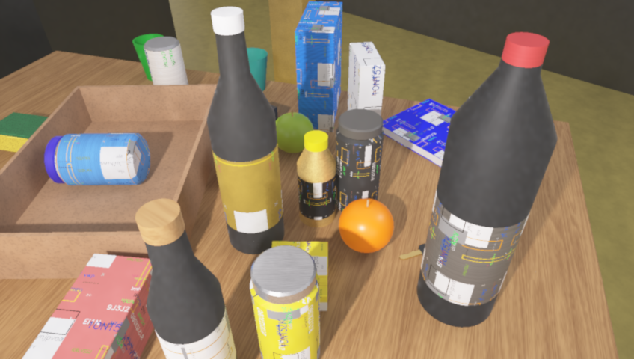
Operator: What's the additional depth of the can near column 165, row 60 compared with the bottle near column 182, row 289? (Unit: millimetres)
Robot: 500
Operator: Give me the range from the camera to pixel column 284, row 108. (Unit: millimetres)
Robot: 887
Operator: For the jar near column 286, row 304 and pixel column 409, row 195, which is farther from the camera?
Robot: pixel column 409, row 195
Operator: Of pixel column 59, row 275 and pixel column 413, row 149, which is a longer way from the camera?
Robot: pixel column 413, row 149
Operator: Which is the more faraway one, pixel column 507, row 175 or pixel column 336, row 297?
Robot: pixel column 336, row 297
